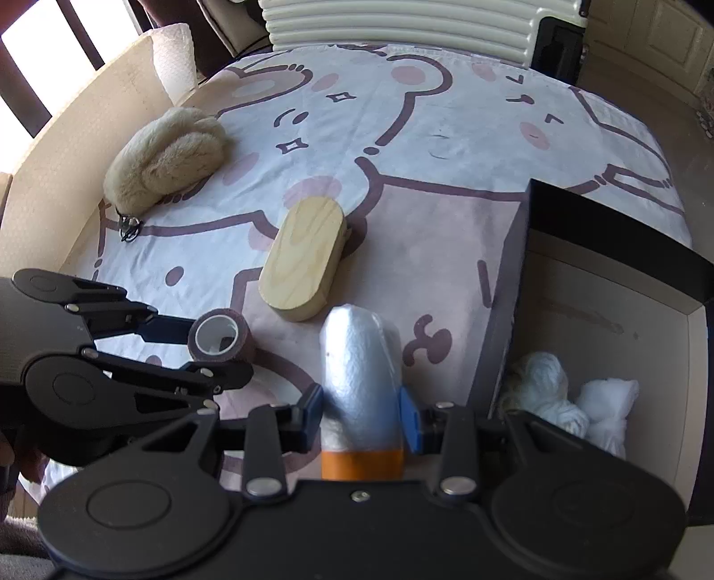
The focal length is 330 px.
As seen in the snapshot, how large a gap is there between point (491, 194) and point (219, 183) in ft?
0.85

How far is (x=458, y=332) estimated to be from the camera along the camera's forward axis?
0.21 meters

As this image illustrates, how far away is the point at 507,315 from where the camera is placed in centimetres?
15.3

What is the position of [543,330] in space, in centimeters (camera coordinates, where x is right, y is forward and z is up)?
(12.2, 20.2, -1.5)

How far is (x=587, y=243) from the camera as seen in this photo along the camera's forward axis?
7.60 inches

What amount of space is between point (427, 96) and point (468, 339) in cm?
28.8

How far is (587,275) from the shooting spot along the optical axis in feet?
0.69

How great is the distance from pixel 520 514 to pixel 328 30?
583 mm

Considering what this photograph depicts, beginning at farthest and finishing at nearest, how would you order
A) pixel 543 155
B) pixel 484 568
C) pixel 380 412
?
pixel 543 155 > pixel 380 412 > pixel 484 568

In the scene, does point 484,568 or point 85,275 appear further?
point 85,275

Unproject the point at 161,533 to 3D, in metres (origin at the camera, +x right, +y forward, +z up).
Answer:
(-0.033, 0.037, -0.037)

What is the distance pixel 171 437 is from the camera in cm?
7.1

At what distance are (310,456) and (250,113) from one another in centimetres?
39.1

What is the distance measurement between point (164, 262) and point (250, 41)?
49.0 centimetres

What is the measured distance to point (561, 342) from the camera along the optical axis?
0.649 feet

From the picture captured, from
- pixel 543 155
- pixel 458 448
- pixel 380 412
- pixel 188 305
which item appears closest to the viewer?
pixel 458 448

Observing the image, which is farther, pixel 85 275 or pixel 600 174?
pixel 85 275

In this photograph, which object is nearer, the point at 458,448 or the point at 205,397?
the point at 458,448

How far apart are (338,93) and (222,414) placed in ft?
1.20

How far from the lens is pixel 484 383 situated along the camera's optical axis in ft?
0.52

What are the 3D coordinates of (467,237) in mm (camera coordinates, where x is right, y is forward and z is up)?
(78, 238, 54)

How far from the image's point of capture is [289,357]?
217mm

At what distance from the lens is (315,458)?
188 mm
